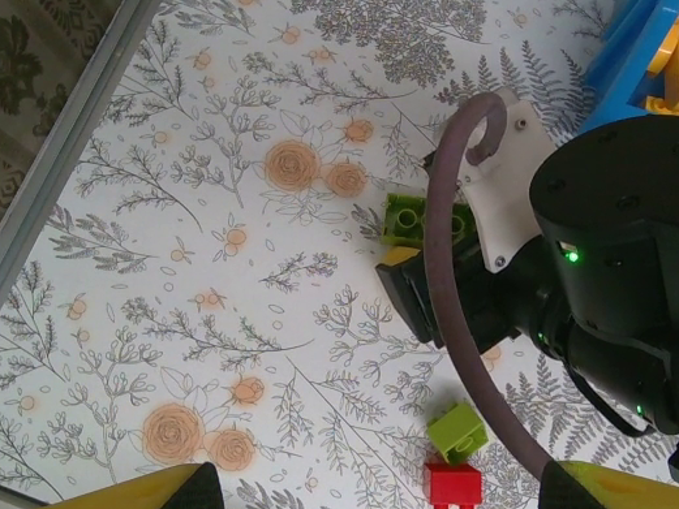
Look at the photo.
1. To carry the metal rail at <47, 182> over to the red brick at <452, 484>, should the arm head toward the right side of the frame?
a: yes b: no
a
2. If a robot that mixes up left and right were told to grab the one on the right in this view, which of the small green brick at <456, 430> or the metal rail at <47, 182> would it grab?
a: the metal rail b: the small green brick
a
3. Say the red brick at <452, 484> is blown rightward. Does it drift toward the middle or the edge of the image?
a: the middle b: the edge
b
